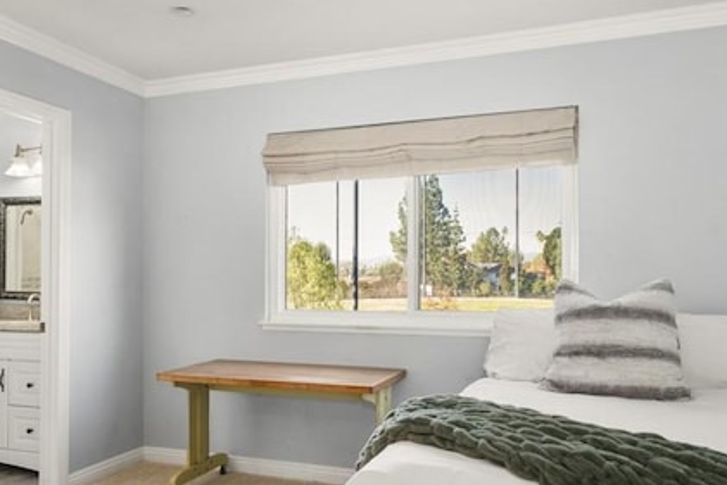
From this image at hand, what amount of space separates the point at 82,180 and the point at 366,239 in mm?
1672

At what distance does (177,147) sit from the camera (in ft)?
13.4

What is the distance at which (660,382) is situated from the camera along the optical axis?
7.95 feet

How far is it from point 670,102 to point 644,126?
15cm

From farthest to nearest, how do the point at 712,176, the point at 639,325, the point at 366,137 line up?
the point at 366,137, the point at 712,176, the point at 639,325

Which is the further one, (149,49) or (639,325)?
(149,49)

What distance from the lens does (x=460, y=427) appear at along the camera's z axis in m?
1.63

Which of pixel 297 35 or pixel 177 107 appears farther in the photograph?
pixel 177 107

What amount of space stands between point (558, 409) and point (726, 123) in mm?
1781

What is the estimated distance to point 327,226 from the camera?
390cm

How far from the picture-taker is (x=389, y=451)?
5.30 feet

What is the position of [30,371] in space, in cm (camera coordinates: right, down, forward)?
(-195, 76, 364)

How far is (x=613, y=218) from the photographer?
10.6 feet

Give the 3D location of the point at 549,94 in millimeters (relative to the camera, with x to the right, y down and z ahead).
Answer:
(945, -751, 3379)

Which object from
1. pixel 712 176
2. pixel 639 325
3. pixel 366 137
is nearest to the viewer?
pixel 639 325

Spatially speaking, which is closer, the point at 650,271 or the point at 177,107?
the point at 650,271

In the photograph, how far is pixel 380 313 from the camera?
3.73 metres

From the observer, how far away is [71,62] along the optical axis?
3.55 metres

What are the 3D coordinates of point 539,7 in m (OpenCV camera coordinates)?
(0.81, -1.09, 3.10)

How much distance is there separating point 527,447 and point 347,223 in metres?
2.50

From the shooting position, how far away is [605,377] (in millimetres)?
2468

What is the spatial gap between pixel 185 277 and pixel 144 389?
0.79m

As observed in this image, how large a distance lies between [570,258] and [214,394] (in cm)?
219
